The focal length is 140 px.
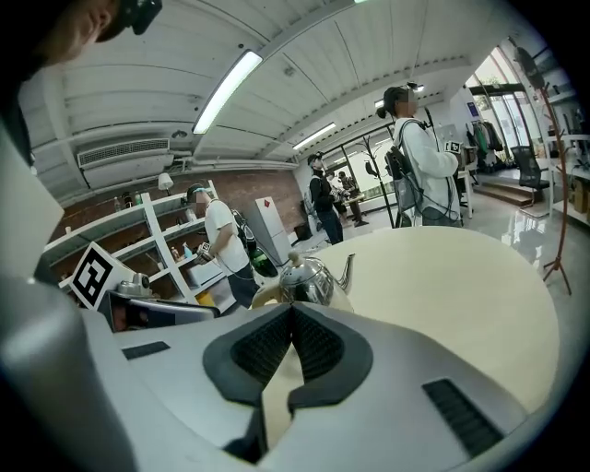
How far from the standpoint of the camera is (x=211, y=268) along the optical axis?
178.8 cm

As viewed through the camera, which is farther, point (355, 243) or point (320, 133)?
point (320, 133)

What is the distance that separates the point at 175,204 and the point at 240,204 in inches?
61.80

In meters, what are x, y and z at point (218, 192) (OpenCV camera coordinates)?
(-1.685, -0.981, 2.789)

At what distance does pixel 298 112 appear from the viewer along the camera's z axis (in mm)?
2389

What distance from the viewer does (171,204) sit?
1.66 meters

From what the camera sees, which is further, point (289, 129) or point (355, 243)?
point (289, 129)

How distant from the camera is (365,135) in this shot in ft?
12.22

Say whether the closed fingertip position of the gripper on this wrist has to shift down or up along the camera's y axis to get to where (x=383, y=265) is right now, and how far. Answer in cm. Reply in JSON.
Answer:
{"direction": "down", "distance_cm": 5.8}

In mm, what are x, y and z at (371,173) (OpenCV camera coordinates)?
(1281, -1041, 2025)

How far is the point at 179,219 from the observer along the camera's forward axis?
1786 millimetres

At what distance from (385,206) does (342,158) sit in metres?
2.30

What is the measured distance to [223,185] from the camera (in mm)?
2912

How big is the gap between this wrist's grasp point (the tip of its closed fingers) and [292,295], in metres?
0.16

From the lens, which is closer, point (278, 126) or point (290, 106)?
point (290, 106)

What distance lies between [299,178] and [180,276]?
4.90 metres

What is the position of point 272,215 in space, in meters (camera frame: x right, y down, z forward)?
(-0.481, -0.471, 3.057)

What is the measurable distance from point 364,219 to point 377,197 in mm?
1201

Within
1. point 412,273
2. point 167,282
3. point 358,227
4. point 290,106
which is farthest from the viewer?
point 358,227

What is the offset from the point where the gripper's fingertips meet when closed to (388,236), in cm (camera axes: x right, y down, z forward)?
(52.9, -5.2, 57.4)

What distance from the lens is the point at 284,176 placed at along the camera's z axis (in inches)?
189.67

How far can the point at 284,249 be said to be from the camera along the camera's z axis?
10.323ft

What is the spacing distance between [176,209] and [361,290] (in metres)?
2.83

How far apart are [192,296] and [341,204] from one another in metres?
3.69

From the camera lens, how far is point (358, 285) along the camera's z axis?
441 millimetres

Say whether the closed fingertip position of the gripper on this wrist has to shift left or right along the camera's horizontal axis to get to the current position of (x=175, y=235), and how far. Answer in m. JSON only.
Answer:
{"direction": "left", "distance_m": 1.871}

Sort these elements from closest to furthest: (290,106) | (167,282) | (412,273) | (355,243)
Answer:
(412,273), (355,243), (167,282), (290,106)
